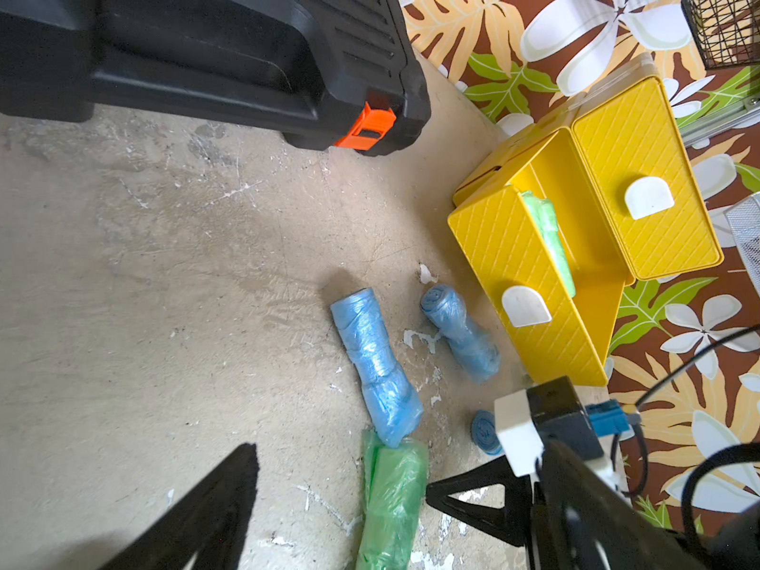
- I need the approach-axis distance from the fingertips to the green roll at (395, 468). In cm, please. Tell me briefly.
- It's 8.4 centimetres.
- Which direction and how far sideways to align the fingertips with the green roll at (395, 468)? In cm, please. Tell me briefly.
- From here, 0.5 centimetres left.
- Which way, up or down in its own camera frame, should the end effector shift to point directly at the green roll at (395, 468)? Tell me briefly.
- Go down.
